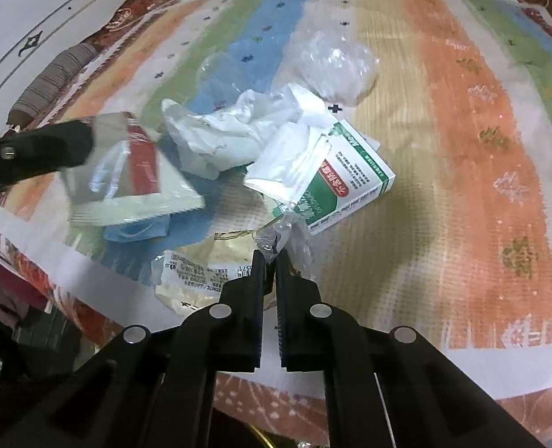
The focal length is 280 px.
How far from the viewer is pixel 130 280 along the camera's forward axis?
0.23m

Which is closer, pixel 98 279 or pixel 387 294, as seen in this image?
pixel 387 294

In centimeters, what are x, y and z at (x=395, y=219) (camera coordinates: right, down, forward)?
(9.4, -0.2, 20.3)

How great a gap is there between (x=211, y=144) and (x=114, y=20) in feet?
3.77

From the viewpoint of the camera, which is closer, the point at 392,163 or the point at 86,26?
the point at 392,163

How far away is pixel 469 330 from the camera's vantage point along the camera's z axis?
0.493 ft

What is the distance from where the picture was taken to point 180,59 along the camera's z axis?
0.43 m

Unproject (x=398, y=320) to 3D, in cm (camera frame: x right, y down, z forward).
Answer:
(8.2, 6.7, 16.4)

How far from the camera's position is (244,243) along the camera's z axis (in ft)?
0.44

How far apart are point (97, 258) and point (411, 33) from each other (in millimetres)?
540

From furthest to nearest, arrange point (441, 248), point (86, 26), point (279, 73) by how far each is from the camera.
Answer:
point (86, 26)
point (279, 73)
point (441, 248)

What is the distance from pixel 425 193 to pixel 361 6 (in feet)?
1.43

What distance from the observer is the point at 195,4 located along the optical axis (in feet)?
2.00

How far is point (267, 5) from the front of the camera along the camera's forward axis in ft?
1.53

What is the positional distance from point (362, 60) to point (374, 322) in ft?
0.76

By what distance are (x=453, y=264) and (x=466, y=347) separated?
0.07 m

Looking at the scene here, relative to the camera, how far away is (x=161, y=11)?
2.255ft

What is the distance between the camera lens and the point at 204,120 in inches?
8.42

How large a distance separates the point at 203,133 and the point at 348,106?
6.28 inches

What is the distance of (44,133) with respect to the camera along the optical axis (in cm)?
7.8

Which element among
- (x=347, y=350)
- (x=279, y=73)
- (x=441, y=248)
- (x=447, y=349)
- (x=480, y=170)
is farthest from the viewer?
(x=279, y=73)

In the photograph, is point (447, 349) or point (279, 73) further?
point (279, 73)

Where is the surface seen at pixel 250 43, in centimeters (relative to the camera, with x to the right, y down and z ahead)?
(-4.2, -30.6, 39.1)
